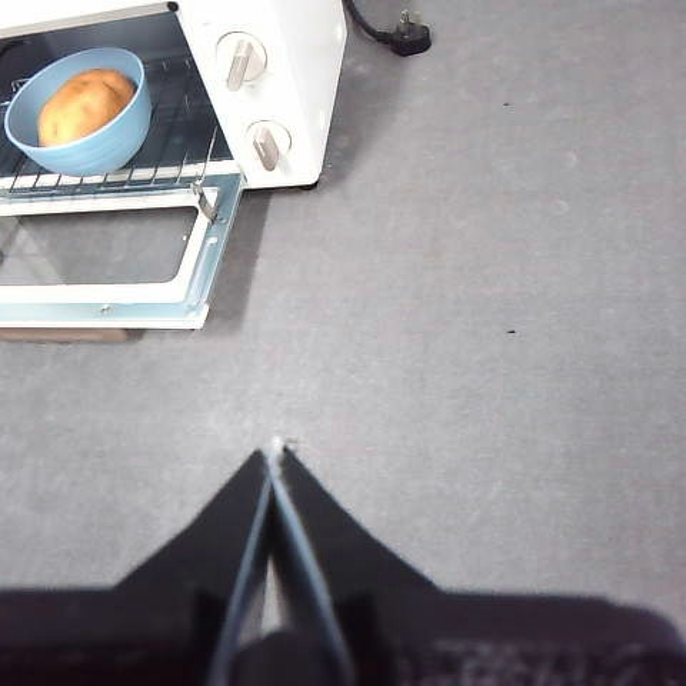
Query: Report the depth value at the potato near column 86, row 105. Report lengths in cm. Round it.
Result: 50 centimetres
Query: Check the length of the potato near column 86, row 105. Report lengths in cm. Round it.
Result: 8 centimetres
